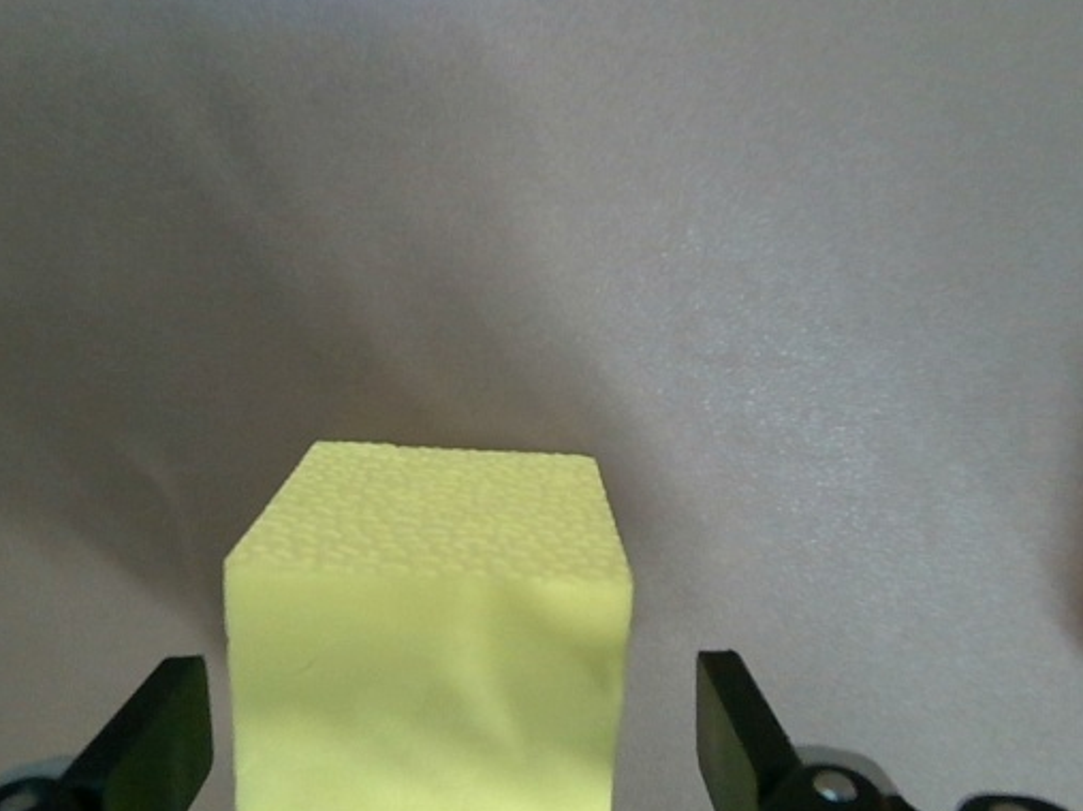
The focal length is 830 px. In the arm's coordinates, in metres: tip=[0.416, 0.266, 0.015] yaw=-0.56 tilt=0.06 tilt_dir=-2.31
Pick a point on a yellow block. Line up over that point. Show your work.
Yellow block: at (430, 600)
Where the gripper would land: (454, 664)
Error right in the picture ≈ 0.000 m
Error up in the picture ≈ 0.033 m
Picture right, in the arm's axes = (cos(yaw), sin(yaw)) = (cos(-0.56), sin(-0.56)) = (0.847, -0.531)
Picture up, in the arm's axes = (-sin(yaw), cos(yaw)) = (0.531, 0.847)
Move = error right * picture right + error up * picture up = 0.000 * (0.847, -0.531) + 0.033 * (0.531, 0.847) = (0.018, 0.028) m
New position = tip + move = (0.416, 0.266) + (0.018, 0.028) = (0.434, 0.294) m
Length of the move = sqrt(0.018^2 + 0.028^2) = 0.033 m
Lined up already (within 0.02 m)? 0.033 >= 0.02, so no
